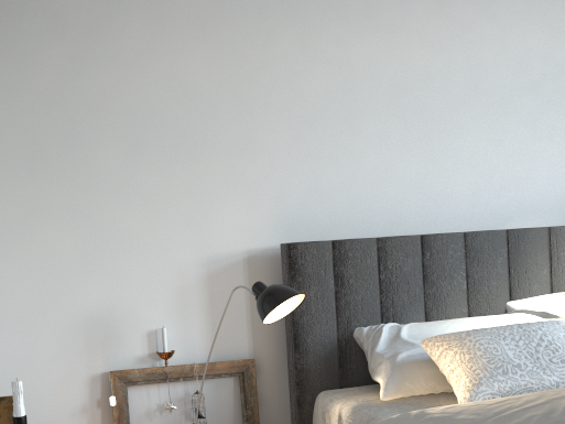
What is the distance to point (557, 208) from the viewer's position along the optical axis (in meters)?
3.87

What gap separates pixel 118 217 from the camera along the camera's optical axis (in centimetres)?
349

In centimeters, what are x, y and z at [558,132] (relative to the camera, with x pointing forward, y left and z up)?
(388, -108, 31)

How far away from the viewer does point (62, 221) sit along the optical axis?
3.45m

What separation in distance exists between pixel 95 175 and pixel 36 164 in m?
0.20

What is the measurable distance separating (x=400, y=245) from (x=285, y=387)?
675mm

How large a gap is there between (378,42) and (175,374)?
1.45 m

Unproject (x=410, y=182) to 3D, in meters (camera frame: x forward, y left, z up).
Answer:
(3.74, -0.48, 0.11)

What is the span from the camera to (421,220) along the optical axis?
3744 millimetres

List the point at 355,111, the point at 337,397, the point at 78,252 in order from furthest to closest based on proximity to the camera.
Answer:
the point at 355,111 → the point at 78,252 → the point at 337,397

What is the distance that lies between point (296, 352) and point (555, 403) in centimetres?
116

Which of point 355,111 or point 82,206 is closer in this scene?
point 82,206

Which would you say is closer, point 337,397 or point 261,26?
point 337,397

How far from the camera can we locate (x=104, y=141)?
3493mm

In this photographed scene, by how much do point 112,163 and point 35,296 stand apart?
546mm

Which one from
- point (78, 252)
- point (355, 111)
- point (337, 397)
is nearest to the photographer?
point (337, 397)

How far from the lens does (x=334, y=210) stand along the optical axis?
3.67 meters

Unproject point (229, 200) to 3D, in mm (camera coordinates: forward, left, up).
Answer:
(3583, 194, 39)

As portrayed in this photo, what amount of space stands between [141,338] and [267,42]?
1.17m

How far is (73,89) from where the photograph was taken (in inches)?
137

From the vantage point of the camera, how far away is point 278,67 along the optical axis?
3.64m

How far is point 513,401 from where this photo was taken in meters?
2.60
